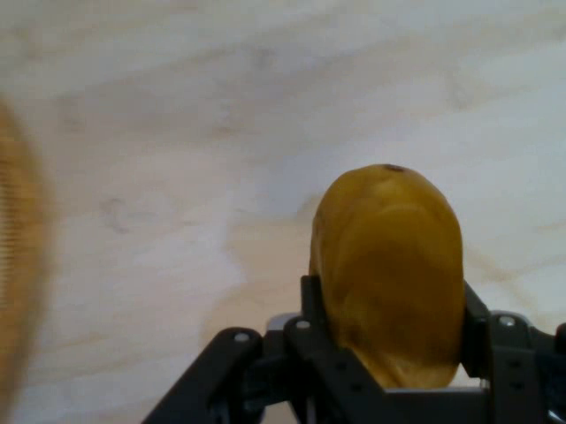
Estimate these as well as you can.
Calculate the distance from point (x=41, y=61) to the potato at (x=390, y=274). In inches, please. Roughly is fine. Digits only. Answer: 11
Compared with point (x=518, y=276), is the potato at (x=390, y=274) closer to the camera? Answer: yes
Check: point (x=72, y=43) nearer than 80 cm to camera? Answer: yes
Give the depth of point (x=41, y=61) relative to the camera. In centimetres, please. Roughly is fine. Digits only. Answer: 33
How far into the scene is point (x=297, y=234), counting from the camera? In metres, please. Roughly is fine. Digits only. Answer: 0.32
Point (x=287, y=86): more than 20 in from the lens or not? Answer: no
